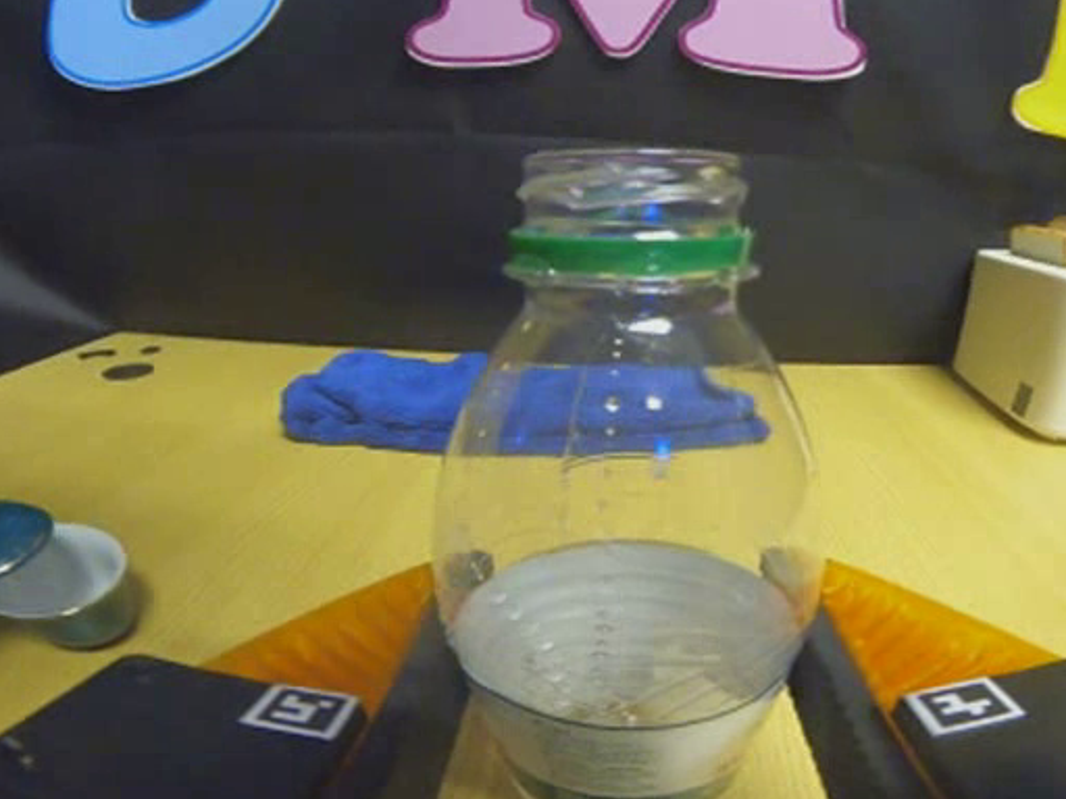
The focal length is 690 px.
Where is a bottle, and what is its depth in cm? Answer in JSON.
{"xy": [625, 577], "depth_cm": 9.2}
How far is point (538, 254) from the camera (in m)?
0.092
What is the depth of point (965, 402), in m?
0.549
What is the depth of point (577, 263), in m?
0.089
